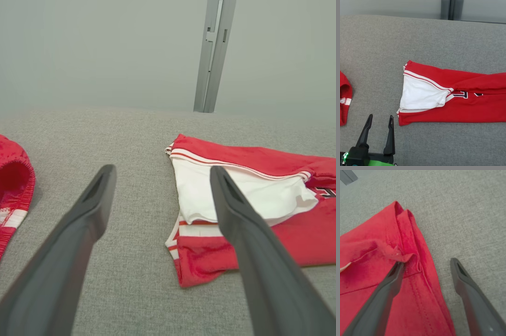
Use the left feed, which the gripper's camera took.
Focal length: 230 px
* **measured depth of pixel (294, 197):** 8.6 inches
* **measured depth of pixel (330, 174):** 10.6 inches
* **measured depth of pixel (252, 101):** 31.4 inches
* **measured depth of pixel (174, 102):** 31.3 inches
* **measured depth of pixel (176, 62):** 28.3 inches
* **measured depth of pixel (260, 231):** 3.0 inches
